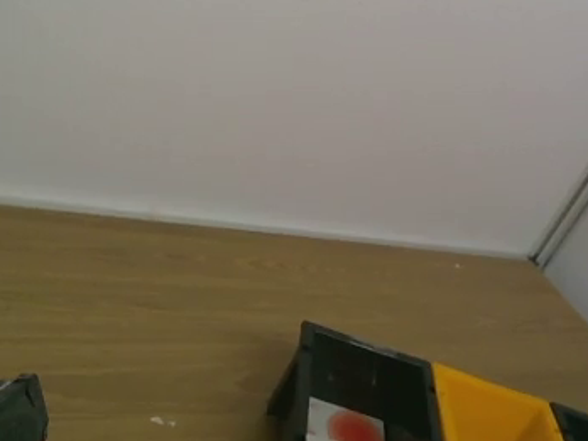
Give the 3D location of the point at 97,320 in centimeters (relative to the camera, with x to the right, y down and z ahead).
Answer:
(-16.4, 8.3, 57.5)

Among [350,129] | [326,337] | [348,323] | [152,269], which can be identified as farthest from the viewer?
[350,129]

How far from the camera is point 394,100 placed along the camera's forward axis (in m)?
0.767

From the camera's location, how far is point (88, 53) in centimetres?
61.8

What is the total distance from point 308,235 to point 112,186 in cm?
25.5

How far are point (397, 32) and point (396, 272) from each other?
0.964 ft

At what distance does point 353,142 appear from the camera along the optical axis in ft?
2.584

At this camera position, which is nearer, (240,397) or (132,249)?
(240,397)

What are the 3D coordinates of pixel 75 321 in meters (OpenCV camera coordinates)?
(-0.179, 0.083, 0.567)

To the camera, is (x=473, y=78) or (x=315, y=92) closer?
(x=315, y=92)

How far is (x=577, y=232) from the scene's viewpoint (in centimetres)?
100.3

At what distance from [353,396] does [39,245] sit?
31.4cm

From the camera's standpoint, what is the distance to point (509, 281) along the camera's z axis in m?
0.927

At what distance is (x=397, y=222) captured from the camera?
2.943 ft

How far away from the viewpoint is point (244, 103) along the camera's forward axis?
2.312ft

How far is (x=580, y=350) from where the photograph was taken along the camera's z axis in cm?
84.6

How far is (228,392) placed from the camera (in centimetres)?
56.6

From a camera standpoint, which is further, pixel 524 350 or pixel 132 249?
pixel 524 350

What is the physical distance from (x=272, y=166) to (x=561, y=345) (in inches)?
17.09

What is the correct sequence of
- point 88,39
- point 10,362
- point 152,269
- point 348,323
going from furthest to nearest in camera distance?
point 348,323 → point 152,269 → point 88,39 → point 10,362

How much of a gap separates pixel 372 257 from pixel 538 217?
329mm

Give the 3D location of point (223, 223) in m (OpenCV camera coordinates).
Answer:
(-0.082, 0.003, 0.797)

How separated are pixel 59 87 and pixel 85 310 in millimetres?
210
